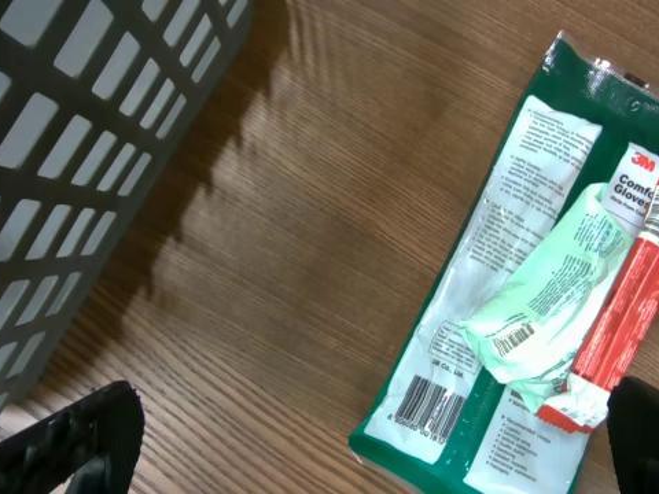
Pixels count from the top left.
From the camera's view, the hand is located, with respect to the grey basket located at (x=77, y=80), on the right.
the depth move for the green packet located at (x=449, y=431) to reach the grey basket located at (x=77, y=80), relative to the camera, is closer
If the grey basket located at (x=77, y=80) were picked up and set down at the green packet located at (x=449, y=431), it would have traveled across the image to the right.
In this shot, the vertical image direction of the green packet located at (x=449, y=431) with respect to the grey basket located at (x=77, y=80) is down.
